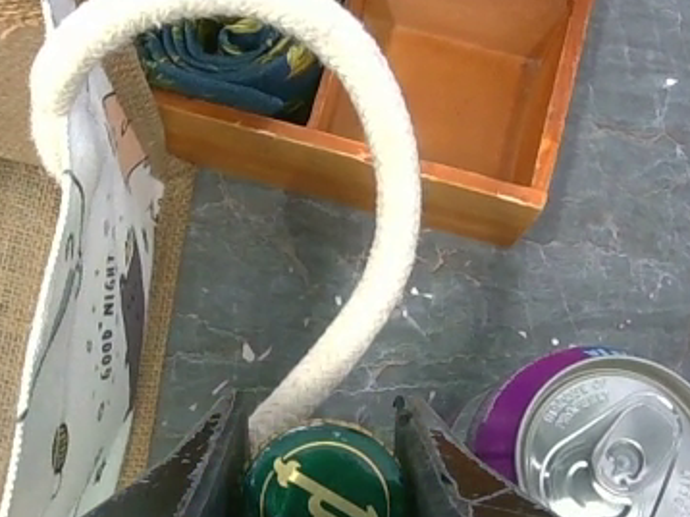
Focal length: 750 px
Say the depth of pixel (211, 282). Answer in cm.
about 30.5 centimetres
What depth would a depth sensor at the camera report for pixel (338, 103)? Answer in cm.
about 32.4 centimetres
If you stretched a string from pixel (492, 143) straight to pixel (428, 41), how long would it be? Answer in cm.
about 5.4 centimetres
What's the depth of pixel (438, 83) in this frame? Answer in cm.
about 33.4 centimetres
